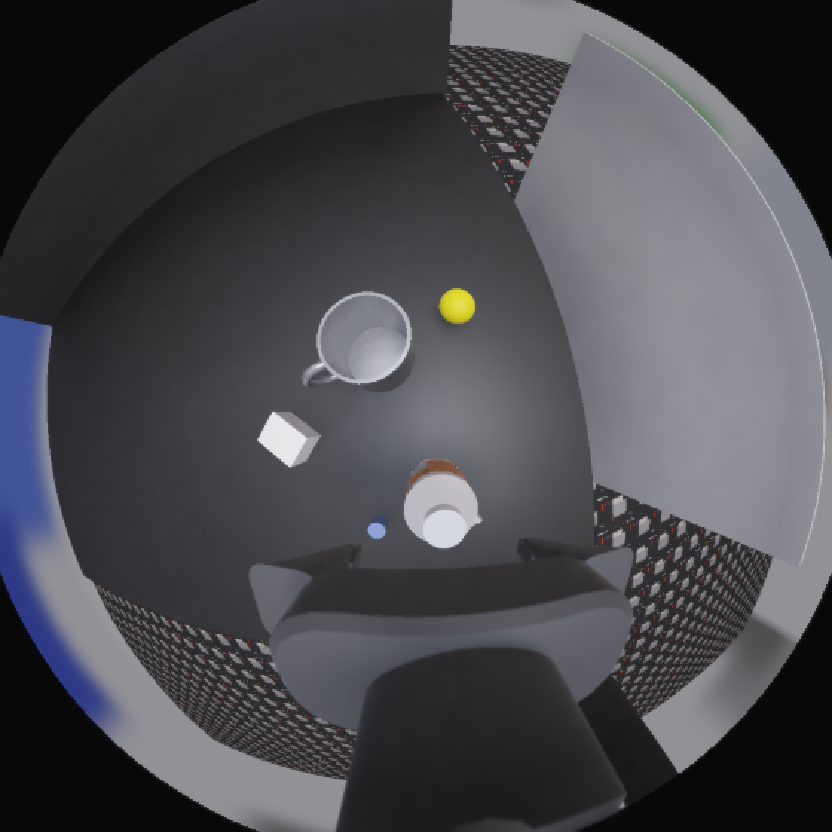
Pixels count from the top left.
sideways move to the cap = 5.7 centimetres to the left
sideways move to the block = 14.9 centimetres to the left
sideways move to the ball = 2.7 centimetres to the right
sideways move to the mug = 7.6 centimetres to the left
sideways move to pixel (452, 412) = 2.5 centimetres to the right
sideways move to pixel (220, 335) = 29.4 centimetres to the left
